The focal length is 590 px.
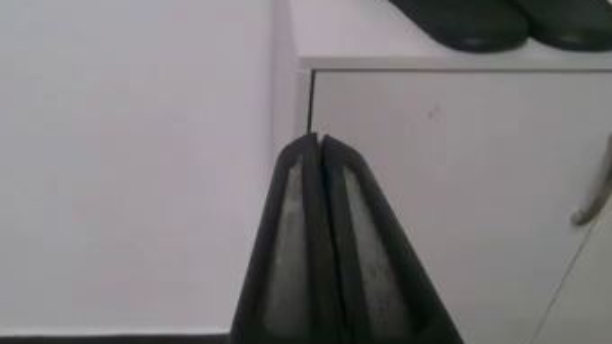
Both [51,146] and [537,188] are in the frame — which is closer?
[537,188]

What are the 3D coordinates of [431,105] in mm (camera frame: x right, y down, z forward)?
(71, -38, 340)

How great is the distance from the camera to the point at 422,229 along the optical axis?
0.407 m

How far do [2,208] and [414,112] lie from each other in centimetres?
52.8

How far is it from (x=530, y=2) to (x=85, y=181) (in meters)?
0.493

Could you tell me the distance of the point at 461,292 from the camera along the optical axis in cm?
46.1

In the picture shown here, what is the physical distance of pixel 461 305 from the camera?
0.473 metres

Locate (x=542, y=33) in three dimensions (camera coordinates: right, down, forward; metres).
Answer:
(0.133, -0.079, 0.340)

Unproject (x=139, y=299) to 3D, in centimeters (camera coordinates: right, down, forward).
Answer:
(-22.9, 17.5, 78.3)

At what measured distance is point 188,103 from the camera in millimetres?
599

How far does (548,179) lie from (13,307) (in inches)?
27.44

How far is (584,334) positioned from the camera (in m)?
0.518

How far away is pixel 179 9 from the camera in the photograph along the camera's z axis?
54.0 cm

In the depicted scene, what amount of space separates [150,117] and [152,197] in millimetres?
108

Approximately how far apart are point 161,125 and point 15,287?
333 mm

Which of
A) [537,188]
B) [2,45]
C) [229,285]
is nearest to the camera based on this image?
[537,188]

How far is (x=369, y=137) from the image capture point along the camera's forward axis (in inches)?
13.65

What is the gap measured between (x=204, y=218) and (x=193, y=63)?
205mm

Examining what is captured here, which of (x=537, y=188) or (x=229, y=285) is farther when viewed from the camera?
(x=229, y=285)

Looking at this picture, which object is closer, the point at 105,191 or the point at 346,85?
the point at 346,85

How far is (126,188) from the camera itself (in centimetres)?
65.8

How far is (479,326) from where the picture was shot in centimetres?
49.6

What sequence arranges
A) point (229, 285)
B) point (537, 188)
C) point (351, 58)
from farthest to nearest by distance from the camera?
point (229, 285) → point (537, 188) → point (351, 58)
